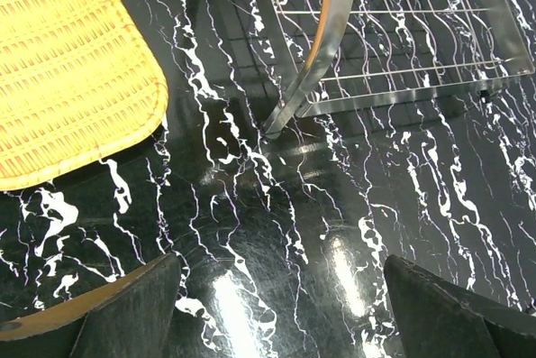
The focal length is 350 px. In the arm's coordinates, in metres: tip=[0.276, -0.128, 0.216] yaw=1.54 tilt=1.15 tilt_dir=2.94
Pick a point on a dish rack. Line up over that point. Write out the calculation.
Dish rack: pixel (381, 51)
Going straight down, the gripper lands at: (208, 289)
Offset right in the picture ≈ 0.210 m
Offset up in the picture ≈ 0.329 m
Picture right, in the arm's axes = (cos(yaw), sin(yaw)) = (cos(1.54), sin(1.54)) = (0.031, 1.000)
Picture up, in the arm's axes = (-sin(yaw), cos(yaw)) = (-1.000, 0.031)
Move = offset right * picture right + offset up * picture up = 0.210 * (0.031, 1.000) + 0.329 * (-1.000, 0.031) = (-0.322, 0.220) m
Target = tip + move = (0.276, -0.128) + (-0.322, 0.220) = (-0.046, 0.092) m
Distance to move = sqrt((-0.322)^2 + 0.220^2) = 0.390 m
Lined up already (within 0.02 m)? 0.390 >= 0.02, so no
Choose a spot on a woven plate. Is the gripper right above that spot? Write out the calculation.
Woven plate: pixel (85, 89)
Going straight down, the gripper lands at: (208, 289)
Offset right in the picture ≈ -0.128 m
Offset up in the picture ≈ 0.175 m
Picture right, in the arm's axes = (cos(yaw), sin(yaw)) = (cos(1.54), sin(1.54)) = (0.031, 1.000)
Picture up, in the arm's axes = (-sin(yaw), cos(yaw)) = (-1.000, 0.031)
Move = offset right * picture right + offset up * picture up = -0.128 * (0.031, 1.000) + 0.175 * (-1.000, 0.031) = (-0.179, -0.123) m
Target = tip + move = (0.276, -0.128) + (-0.179, -0.123) = (0.097, -0.251) m
Distance to move = sqrt((-0.179)^2 + (-0.123)^2) = 0.217 m
Lined up (within 0.02 m)? 0.217 >= 0.02, so no
